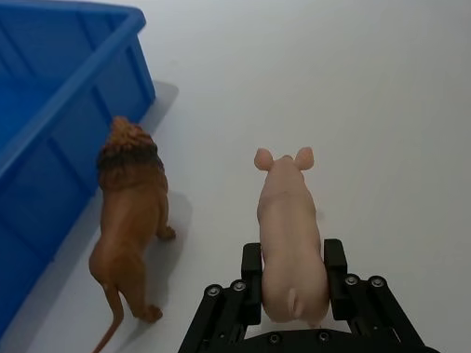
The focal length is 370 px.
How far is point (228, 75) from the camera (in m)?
0.33
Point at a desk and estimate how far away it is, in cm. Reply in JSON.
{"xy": [442, 104], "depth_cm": 29.3}
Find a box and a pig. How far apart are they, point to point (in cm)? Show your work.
Box: at (65, 136), depth: about 20.7 cm
Pig: at (286, 217), depth: about 16.4 cm
Gap across the image: about 13.1 cm
Depth gap = 20.7 - 16.4 = 4.3 cm
Total distance = sqrt(gap across the image^2 + depth gap^2) = sqrt(13.1^2 + 4.3^2) = 13.8 cm
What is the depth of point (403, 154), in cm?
26.3
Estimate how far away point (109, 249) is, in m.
0.16
